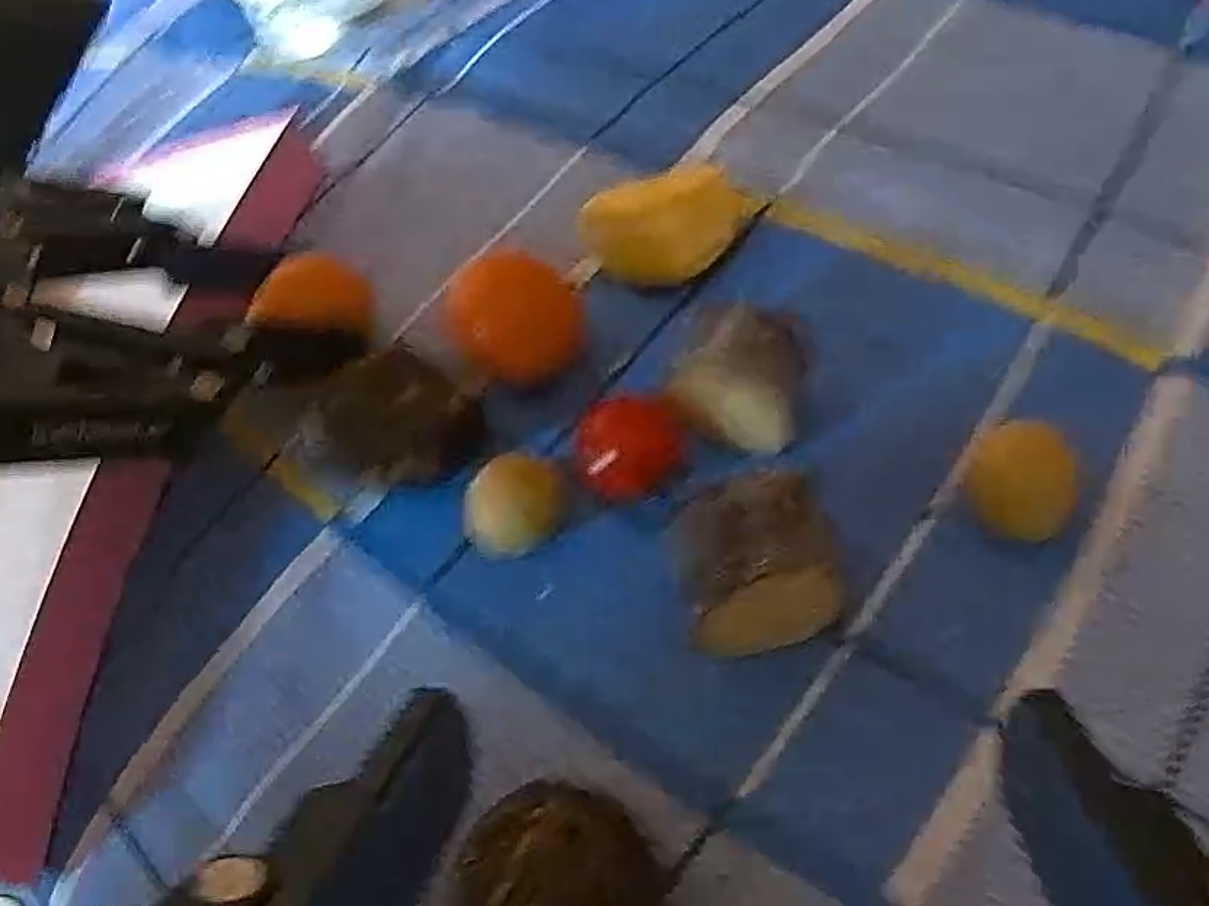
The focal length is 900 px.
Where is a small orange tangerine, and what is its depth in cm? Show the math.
Location: (514, 310)
Edge pixels: (472, 359), (558, 273)
Size in pixels = √((558 - 472)² + (359 - 273)²) = 122 px
Physical size ≈ 3.3 cm
Distance from the camera = focal length · physical size / size in pixels = 900 · 3.3 / 122 = 24.3 cm
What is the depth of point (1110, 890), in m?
0.076
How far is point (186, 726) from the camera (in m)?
0.203
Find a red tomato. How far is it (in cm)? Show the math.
Location: (626, 441)
Edge pixels: (575, 455), (682, 439)
Size in pixels = √((682 - 575)² + (455 - 439)²) = 108 px
Physical size ≈ 2.6 cm
Distance from the camera = focal length · physical size / size in pixels = 900 · 2.6 / 108 = 21.7 cm
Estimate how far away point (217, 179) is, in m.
0.330
